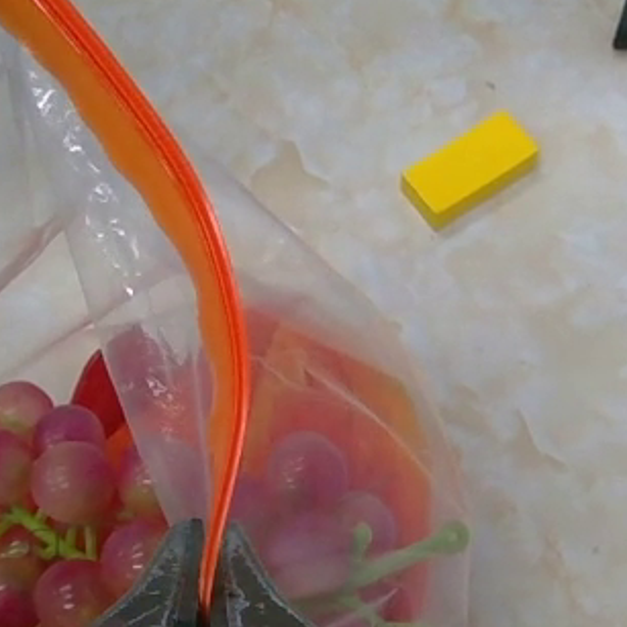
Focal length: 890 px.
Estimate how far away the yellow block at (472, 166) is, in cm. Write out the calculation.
True span ≈ 5.5 cm
Edges: (413, 205), (526, 132)
Apparent span = sqrt((526 - 413)^2 + (205 - 132)^2) = 135 px
Depth = focal length * true span / apparent span = 890 * 5.5 / 135 = 36.3 cm
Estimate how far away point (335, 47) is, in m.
0.391
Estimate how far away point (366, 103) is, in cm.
38.1
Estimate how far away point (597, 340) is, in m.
0.336
